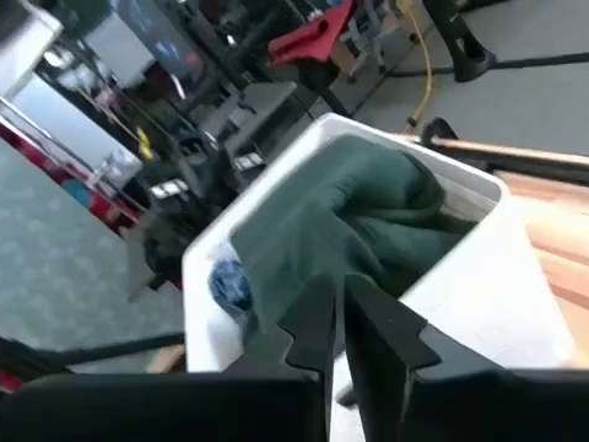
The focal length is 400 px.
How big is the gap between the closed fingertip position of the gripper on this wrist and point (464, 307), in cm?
19.3

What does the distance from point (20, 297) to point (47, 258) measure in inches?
11.68

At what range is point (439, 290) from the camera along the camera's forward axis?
252 millimetres

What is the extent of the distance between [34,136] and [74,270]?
33.61 inches

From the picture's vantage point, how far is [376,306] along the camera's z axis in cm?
8.2

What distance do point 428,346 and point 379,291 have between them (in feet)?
0.09

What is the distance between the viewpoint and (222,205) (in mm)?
624

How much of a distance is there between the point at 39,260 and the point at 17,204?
366mm

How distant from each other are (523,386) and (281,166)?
578 millimetres

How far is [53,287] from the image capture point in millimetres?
2533

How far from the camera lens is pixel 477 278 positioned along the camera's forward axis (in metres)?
0.26

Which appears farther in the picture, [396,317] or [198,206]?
[198,206]

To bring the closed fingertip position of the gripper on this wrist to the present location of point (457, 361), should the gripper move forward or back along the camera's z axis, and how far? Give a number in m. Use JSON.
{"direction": "back", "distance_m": 0.049}

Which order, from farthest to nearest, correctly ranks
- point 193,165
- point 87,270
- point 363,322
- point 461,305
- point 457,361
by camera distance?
1. point 87,270
2. point 193,165
3. point 461,305
4. point 363,322
5. point 457,361

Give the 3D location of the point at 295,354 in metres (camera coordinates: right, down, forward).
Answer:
(0.000, 0.021, 0.062)

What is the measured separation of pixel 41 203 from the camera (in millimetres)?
2413

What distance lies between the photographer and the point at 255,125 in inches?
51.12

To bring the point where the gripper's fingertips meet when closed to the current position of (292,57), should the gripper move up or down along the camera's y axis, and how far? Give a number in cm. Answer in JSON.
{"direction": "up", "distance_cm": 108.2}

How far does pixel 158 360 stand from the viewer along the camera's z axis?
908 mm

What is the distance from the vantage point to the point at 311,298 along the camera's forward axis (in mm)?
85

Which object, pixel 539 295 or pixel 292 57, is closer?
pixel 539 295

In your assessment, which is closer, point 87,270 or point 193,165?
point 193,165

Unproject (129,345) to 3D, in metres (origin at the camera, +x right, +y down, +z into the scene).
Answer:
(-0.309, 0.233, 0.748)

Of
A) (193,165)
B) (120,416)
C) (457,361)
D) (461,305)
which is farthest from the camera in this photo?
(193,165)

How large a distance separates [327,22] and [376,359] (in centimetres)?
268.6

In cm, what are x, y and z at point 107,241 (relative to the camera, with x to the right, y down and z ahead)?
(-120.3, 13.0, 257.9)

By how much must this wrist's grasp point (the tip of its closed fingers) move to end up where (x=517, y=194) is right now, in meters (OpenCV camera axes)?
(0.287, -0.054, 0.418)
